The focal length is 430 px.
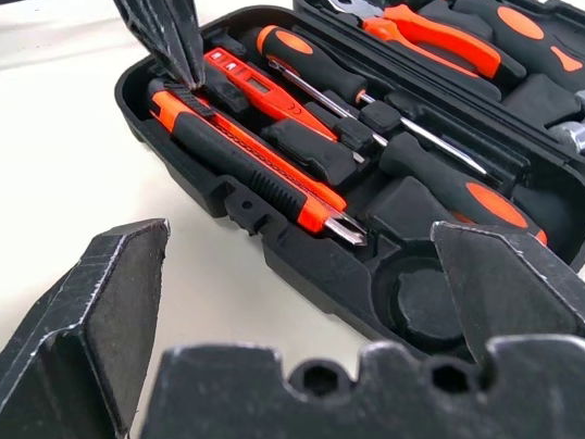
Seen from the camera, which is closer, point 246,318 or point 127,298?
point 127,298

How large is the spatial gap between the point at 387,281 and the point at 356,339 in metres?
0.029

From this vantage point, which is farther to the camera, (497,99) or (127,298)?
(497,99)

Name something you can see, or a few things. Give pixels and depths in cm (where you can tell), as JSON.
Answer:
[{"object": "orange-and-black utility knife", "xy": [247, 162], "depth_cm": 21.2}, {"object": "small dark grey tape ring", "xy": [425, 310]}]

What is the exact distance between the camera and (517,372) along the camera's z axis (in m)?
0.051

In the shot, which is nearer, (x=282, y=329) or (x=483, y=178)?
(x=282, y=329)

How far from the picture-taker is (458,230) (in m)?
0.093

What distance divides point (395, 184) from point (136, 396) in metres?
0.174

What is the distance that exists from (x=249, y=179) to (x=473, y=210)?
0.357ft

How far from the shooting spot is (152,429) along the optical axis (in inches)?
1.71

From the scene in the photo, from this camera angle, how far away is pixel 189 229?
217 mm

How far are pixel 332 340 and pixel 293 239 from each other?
0.157 feet

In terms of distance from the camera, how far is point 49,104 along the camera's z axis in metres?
0.261

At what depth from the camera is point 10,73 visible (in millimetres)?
275

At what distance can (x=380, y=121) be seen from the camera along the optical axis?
242 mm

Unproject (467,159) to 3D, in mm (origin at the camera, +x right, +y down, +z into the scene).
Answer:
(93, -32, 233)

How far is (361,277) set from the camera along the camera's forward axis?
19.0cm

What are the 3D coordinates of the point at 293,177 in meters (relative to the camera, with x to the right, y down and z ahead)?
(0.000, -0.021, 0.217)
